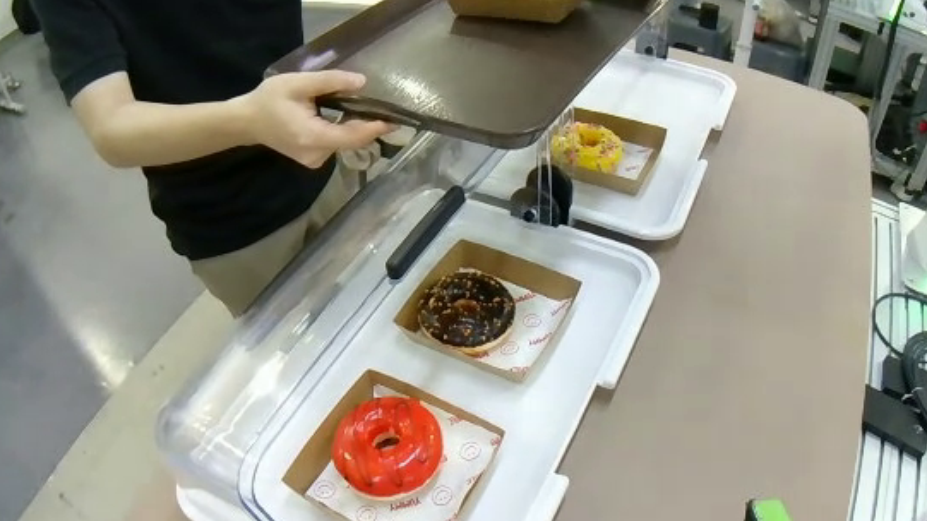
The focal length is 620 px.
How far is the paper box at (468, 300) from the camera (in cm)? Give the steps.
Physical size ≈ 14.4 cm
Edge pixels: (420, 281), (555, 334)
Apparent size = √((555 − 420)² + (334 − 281)²) = 145 px
Distance = focal length × physical size ÷ apparent size = 620 × 14.4 ÷ 145 = 61.6 cm
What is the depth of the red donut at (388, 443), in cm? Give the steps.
Physical size ≈ 8.9 cm
Edge pixels: (333, 447), (441, 447)
Apparent size = 441 − 333 = 108 px
Distance = focal length × physical size ÷ apparent size = 620 × 8.9 ÷ 108 = 51.1 cm
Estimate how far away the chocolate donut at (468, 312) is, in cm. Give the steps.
Physical size ≈ 9.0 cm
Edge pixels: (426, 292), (509, 327)
Apparent size = √((509 − 426)² + (327 − 292)²) = 90 px
Distance = focal length × physical size ÷ apparent size = 620 × 9.0 ÷ 90 = 62.0 cm
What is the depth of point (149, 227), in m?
2.056
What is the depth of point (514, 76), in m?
0.514
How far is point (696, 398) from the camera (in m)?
0.565
